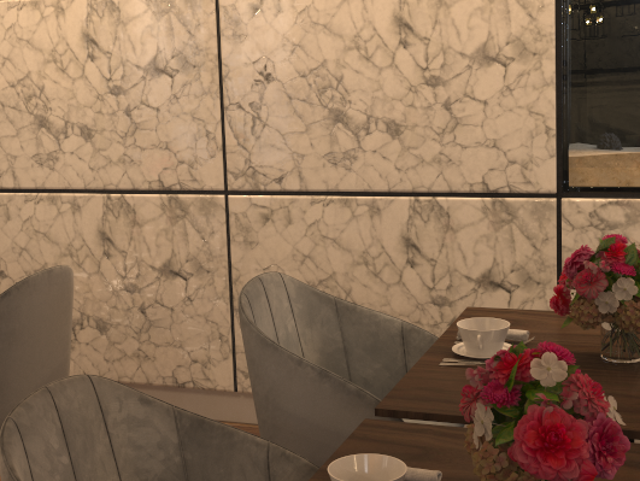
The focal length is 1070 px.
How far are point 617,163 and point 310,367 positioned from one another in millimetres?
1604

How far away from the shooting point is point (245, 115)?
3.99m

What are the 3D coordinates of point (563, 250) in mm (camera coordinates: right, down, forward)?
(830, 32, 3678)

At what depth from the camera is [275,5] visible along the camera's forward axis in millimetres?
3875

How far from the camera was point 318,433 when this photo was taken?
251 cm

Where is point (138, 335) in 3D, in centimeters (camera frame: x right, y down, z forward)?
(-74, 38, 432)

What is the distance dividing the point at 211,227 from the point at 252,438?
2.13m

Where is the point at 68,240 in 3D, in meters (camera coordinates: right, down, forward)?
(-1.03, 0.00, 4.35)

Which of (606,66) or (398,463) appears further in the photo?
(606,66)

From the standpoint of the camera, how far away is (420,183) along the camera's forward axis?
12.5 feet

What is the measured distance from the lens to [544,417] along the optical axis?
1.45m

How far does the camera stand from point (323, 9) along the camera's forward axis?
382cm

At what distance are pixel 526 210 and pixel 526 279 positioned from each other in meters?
0.24

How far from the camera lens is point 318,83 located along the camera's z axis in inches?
152

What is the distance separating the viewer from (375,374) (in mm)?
2941

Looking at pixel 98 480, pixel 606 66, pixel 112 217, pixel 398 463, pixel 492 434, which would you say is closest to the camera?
pixel 492 434

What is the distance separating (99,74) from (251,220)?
0.85 meters

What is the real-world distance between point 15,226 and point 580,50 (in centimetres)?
238

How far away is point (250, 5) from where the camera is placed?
154 inches

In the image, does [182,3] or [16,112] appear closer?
[182,3]

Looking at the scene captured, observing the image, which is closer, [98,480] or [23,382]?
[98,480]

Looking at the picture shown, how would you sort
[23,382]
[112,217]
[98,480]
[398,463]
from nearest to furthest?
[398,463] → [98,480] → [23,382] → [112,217]

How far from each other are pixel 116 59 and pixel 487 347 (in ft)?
7.36
